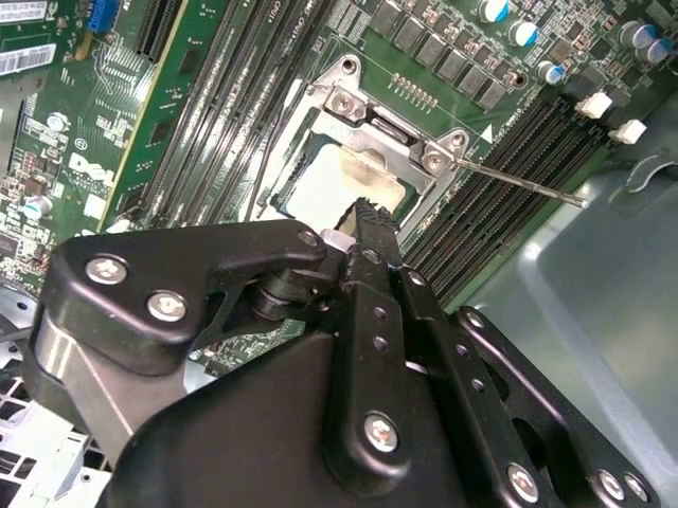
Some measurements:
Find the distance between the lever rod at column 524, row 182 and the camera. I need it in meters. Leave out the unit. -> 0.189
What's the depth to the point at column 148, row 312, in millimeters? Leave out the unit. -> 66
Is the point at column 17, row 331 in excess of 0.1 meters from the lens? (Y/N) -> Y
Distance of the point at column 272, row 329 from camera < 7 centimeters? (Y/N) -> N
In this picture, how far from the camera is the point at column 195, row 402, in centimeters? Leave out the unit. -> 6.0
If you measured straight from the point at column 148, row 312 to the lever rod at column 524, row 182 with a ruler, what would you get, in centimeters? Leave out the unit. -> 17.3
